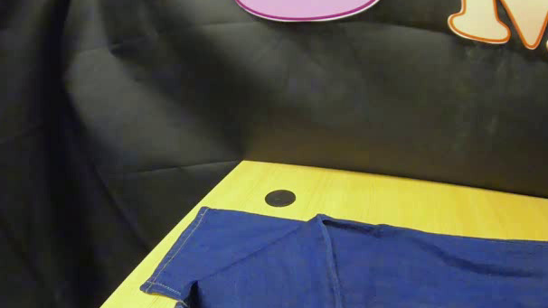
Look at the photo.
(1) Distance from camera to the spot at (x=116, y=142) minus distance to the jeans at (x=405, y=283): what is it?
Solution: 39.6 cm.
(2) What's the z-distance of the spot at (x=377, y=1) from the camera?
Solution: 39.7 cm.
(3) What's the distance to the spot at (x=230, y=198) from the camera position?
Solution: 52.2 cm.
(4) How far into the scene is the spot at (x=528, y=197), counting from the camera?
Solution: 43.0 cm.
